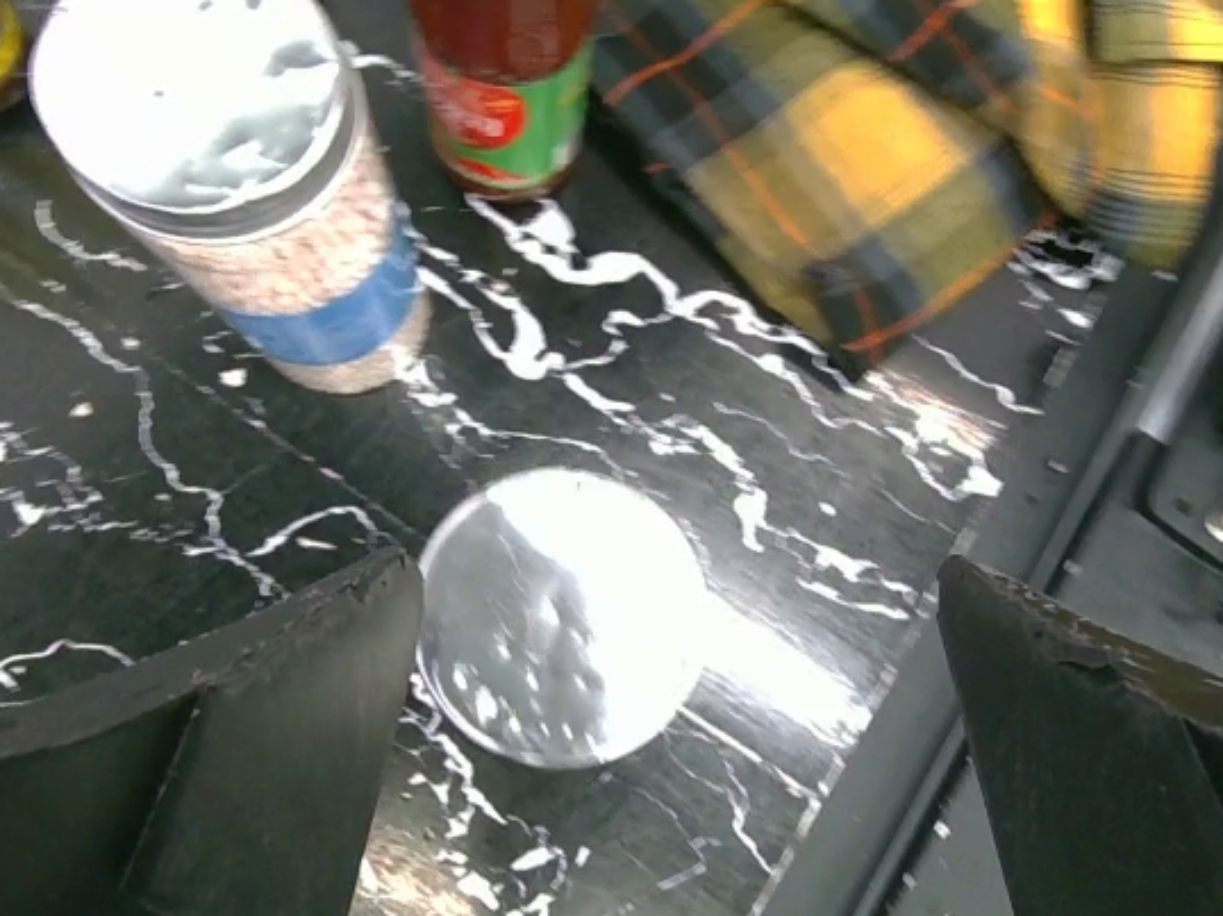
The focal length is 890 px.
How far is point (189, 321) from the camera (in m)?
0.306
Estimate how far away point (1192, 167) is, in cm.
34.6
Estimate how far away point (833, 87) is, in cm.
33.1
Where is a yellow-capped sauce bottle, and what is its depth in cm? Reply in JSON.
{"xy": [7, 44], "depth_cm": 28.9}
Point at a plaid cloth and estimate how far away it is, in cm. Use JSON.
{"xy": [867, 92], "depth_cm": 33.4}
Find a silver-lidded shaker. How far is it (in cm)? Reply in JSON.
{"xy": [196, 85], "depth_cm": 16.9}
